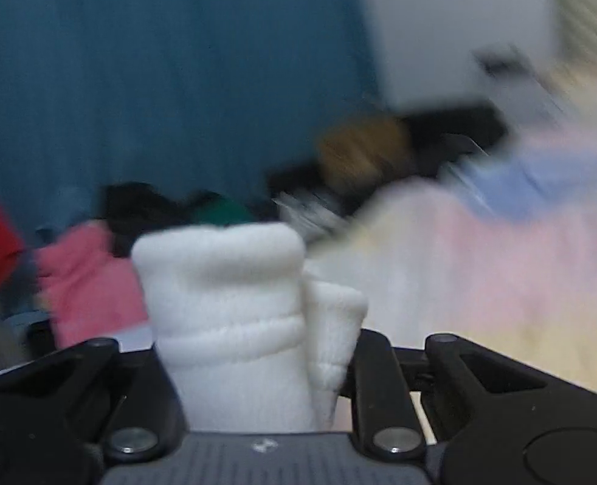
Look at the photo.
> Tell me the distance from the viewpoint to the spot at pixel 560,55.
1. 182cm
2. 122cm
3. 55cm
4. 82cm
2
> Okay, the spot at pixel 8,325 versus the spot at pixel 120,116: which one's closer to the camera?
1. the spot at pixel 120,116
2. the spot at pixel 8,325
2
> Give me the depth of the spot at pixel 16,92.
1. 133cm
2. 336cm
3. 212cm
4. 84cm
1
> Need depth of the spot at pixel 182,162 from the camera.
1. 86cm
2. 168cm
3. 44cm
2
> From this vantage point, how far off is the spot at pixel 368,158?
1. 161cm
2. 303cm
1
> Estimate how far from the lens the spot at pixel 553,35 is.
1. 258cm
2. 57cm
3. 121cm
3
